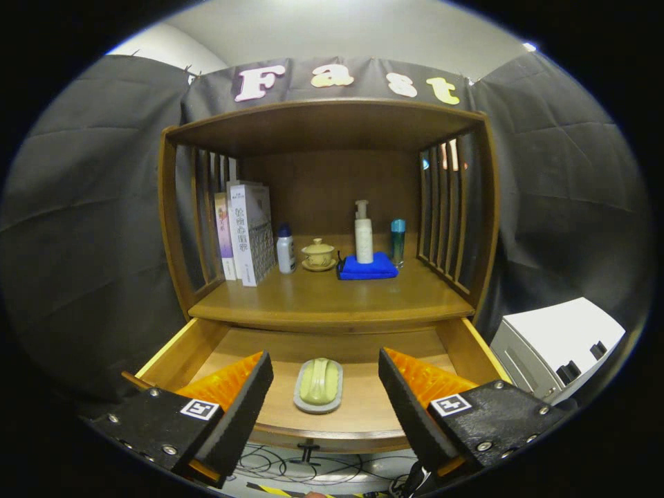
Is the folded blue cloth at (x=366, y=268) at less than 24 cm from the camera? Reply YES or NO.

NO.

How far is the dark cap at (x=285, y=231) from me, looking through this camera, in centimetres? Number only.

52.5

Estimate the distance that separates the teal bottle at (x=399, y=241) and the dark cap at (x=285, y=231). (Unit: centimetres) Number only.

28.3

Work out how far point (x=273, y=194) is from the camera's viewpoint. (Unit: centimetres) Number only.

62.8

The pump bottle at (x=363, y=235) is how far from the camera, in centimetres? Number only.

56.7

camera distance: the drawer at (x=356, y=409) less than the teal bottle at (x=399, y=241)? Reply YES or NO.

YES.

